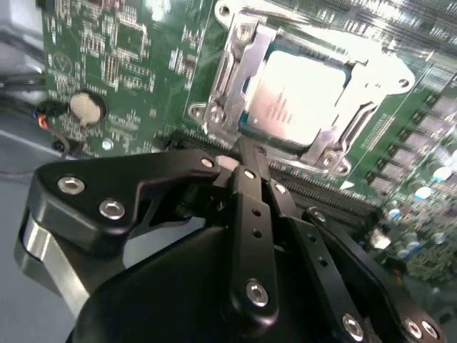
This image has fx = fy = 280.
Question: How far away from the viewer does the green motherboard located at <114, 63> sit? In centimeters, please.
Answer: Estimated at 16.3 cm.

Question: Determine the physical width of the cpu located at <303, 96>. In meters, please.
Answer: Looks like 0.043 m.

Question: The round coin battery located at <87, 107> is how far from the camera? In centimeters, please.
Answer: Maybe 17.5 cm.

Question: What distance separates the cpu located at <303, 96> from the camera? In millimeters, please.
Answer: Looks like 144 mm.

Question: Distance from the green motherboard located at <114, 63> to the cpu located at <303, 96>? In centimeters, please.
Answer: About 10.9 cm.

